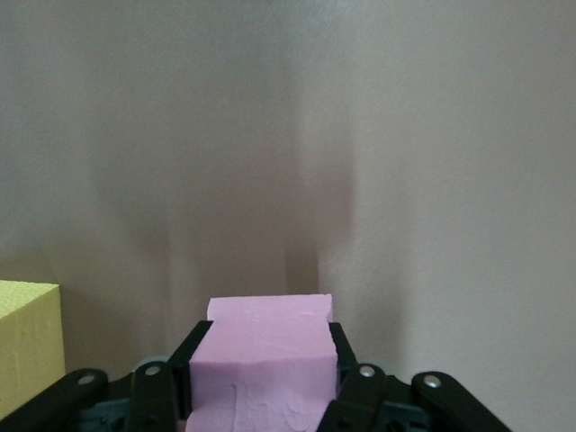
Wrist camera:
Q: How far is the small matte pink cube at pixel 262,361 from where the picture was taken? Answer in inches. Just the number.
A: 4.9
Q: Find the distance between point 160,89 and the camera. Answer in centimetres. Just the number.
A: 18.4
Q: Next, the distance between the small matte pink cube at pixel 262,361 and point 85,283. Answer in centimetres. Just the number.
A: 14.2
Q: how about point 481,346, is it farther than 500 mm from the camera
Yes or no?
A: no
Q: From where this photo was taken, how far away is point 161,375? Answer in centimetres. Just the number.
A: 11.1
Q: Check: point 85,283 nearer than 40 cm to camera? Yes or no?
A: yes
